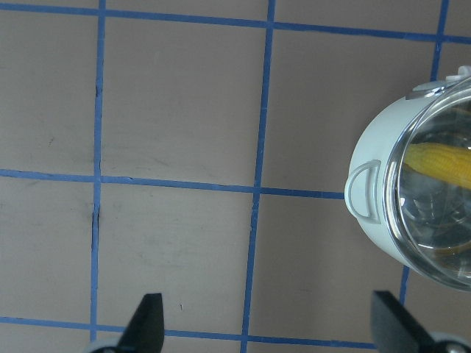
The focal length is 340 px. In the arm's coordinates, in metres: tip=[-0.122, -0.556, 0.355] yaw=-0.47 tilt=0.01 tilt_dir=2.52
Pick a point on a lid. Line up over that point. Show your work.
Lid: at (427, 187)
Spot straight below the gripper: (248, 191)
Error right in the picture ≈ 0.244 m
Error up in the picture ≈ 0.008 m
Picture right, in the arm's axes = (cos(yaw), sin(yaw)) = (cos(-0.47), sin(-0.47)) = (0.892, -0.453)
Picture up, in the arm's axes = (-sin(yaw), cos(yaw)) = (0.453, 0.892)
Move = error right · picture right + error up · picture up = 0.244 · (0.892, -0.453) + 0.008 · (0.453, 0.892) = (0.221, -0.103) m
Goal = tip + move = (-0.122, -0.556) + (0.221, -0.103) = (0.099, -0.659) m
Distance to move = √(0.221² + (-0.103)²) = 0.244 m
Already lined up (within 0.02 m)? 0.244 ≥ 0.02, so no
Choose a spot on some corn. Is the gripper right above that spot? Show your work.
Corn: at (442, 162)
Spot straight below the gripper: (248, 191)
Error right in the picture ≈ 0.233 m
Error up in the picture ≈ 0.047 m
Picture right, in the arm's axes = (cos(yaw), sin(yaw)) = (cos(-0.47), sin(-0.47)) = (0.892, -0.453)
Picture up, in the arm's axes = (-sin(yaw), cos(yaw)) = (0.453, 0.892)
Move = error right · picture right + error up · picture up = 0.233 · (0.892, -0.453) + 0.047 · (0.453, 0.892) = (0.229, -0.064) m
Goal = tip + move = (-0.122, -0.556) + (0.229, -0.064) = (0.107, -0.620) m
Distance to move = √(0.229² + (-0.064)²) = 0.238 m
Lined up (within 0.02 m)? 0.238 ≥ 0.02, so no
